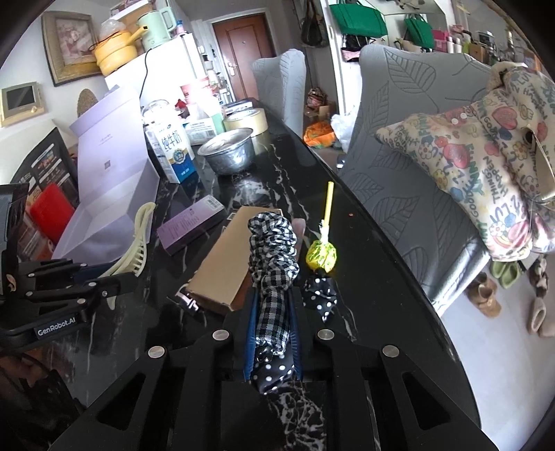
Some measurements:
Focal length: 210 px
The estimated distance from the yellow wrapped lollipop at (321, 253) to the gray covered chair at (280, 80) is 55 cm.
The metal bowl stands 6 cm high.
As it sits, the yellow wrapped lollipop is 5 cm tall.
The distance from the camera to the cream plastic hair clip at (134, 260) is 17 cm.
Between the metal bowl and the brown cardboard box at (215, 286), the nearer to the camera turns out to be the brown cardboard box.
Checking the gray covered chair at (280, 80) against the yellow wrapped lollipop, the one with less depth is the yellow wrapped lollipop.
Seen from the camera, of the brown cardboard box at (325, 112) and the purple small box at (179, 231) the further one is the brown cardboard box.
